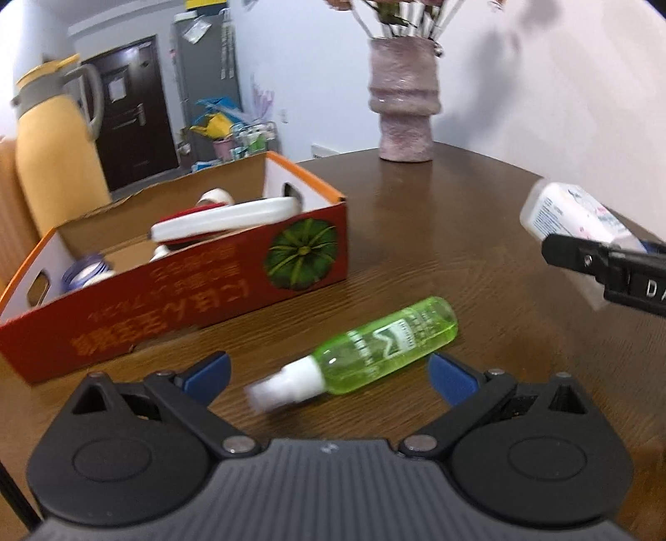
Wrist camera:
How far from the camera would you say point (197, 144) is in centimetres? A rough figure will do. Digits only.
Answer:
259
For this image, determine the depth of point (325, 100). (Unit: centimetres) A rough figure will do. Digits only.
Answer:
121
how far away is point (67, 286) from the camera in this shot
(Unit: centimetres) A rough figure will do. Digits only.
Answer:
29
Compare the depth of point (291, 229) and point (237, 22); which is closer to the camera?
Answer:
point (291, 229)
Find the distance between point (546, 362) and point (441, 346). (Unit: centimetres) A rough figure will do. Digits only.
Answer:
8
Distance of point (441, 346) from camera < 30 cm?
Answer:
yes
